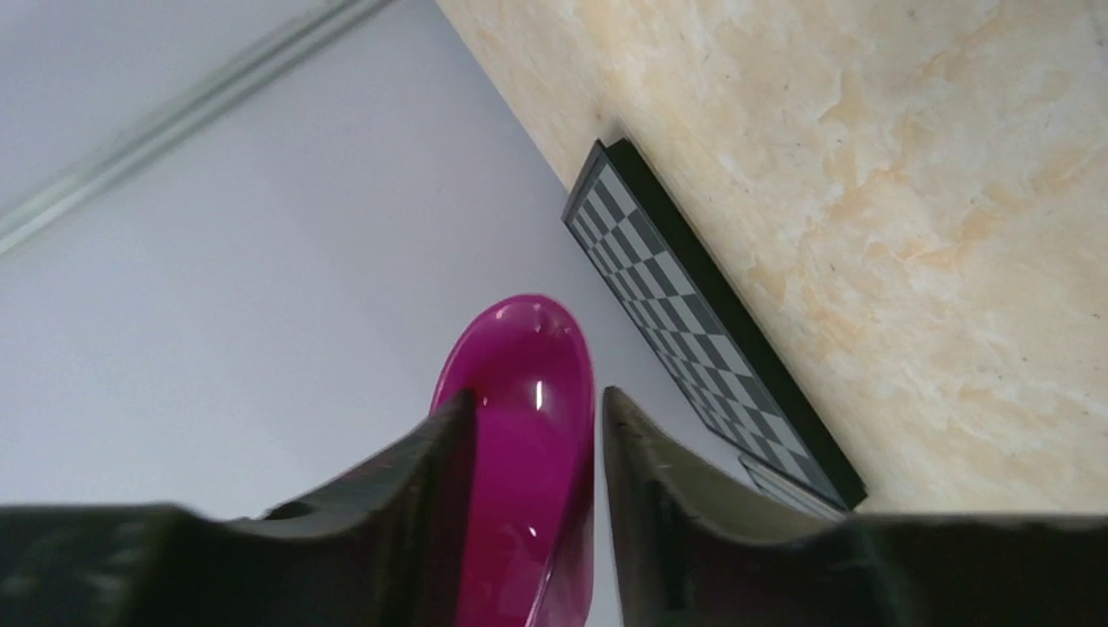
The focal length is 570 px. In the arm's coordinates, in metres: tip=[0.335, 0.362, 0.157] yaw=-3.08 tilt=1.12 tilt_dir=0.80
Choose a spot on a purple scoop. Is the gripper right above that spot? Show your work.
Purple scoop: pixel (518, 359)
Where the gripper would land: (961, 123)
Gap right in the picture ≈ -0.011 m
Gap up in the picture ≈ -0.011 m
Picture right, in the arm's axes = (cos(yaw), sin(yaw)) = (cos(-3.08), sin(-3.08)) = (-0.998, -0.062)
Picture up, in the arm's axes = (-sin(yaw), cos(yaw)) = (0.062, -0.998)
Move = gap right × picture right + gap up × picture up = -0.011 × (-0.998, -0.062) + (-0.011) × (0.062, -0.998) = (0.010, 0.012) m
New position = tip + move = (0.335, 0.362) + (0.010, 0.012) = (0.345, 0.374) m
Distance to move = √(0.010² + 0.012²) = 0.016 m
Lined up (within 0.02 m)? 0.016 < 0.02, so yes
